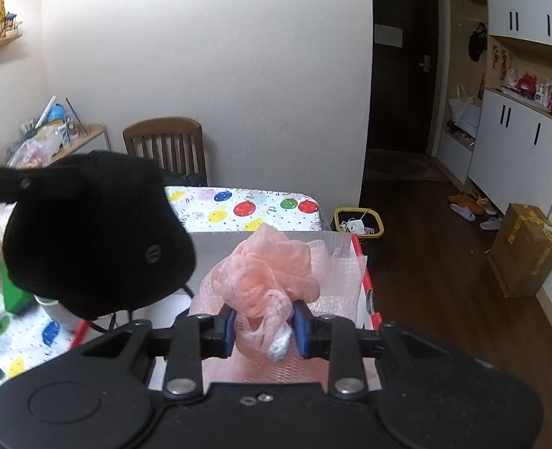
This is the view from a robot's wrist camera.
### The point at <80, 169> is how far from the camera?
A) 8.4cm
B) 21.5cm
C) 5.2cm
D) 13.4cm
D

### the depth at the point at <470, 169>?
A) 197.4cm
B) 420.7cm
A

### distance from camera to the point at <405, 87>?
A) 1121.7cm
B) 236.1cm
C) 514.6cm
B

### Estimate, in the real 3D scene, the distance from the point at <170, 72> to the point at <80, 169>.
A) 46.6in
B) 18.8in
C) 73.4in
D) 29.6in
A

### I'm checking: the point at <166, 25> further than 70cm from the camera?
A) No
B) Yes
B

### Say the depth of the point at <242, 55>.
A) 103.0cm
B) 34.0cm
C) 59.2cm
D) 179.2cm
A

